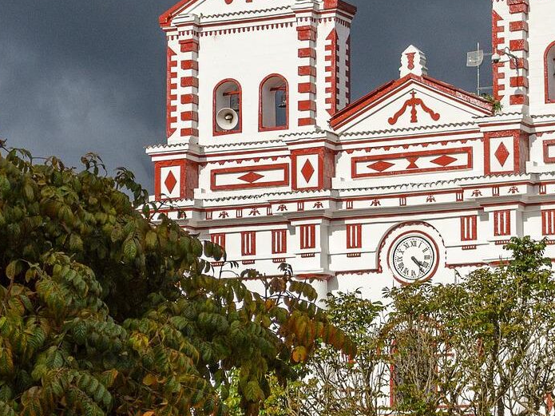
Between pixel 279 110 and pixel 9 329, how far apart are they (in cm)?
3684

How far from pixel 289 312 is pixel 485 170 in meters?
30.7

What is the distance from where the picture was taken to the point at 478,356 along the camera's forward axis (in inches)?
883

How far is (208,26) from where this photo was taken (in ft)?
151

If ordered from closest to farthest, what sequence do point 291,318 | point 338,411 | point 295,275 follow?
point 291,318
point 338,411
point 295,275

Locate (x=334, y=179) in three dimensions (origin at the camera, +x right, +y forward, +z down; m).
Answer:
(1.48, 44.67, -0.75)

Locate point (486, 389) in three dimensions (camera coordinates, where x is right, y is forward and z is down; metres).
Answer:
(2.67, 21.73, 2.31)

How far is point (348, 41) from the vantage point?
46.0m

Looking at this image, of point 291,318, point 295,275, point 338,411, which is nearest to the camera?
point 291,318

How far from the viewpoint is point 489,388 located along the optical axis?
21752 mm

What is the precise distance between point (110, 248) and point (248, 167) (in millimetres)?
33281

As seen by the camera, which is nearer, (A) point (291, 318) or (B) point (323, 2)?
(A) point (291, 318)

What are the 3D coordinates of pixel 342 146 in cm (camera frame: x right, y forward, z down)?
(171, 4467, -160)

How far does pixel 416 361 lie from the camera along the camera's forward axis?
881 inches

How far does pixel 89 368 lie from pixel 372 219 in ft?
111

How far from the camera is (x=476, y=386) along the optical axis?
72.1 feet

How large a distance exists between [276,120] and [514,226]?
25.8ft

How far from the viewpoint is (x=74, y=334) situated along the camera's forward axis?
1046 cm

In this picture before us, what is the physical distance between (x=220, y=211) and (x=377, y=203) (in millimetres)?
4253

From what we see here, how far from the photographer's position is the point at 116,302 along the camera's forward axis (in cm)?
1242

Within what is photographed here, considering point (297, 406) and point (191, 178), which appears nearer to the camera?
point (297, 406)

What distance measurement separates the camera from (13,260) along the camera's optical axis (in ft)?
38.0

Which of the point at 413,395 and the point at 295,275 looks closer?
the point at 413,395
